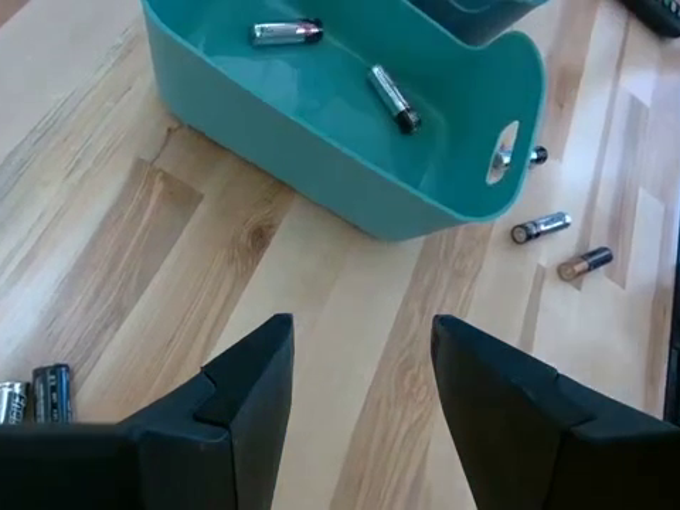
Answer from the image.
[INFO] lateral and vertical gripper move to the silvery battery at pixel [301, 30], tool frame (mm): 25 to the left / 96 up
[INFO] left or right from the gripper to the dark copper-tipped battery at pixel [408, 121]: right
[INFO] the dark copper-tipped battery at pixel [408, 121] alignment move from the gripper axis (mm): 48 to the right / 39 up
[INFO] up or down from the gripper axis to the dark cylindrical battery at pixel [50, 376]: down
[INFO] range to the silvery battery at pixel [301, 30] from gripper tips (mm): 257
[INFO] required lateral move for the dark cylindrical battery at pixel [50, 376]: left
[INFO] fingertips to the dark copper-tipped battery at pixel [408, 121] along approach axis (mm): 233
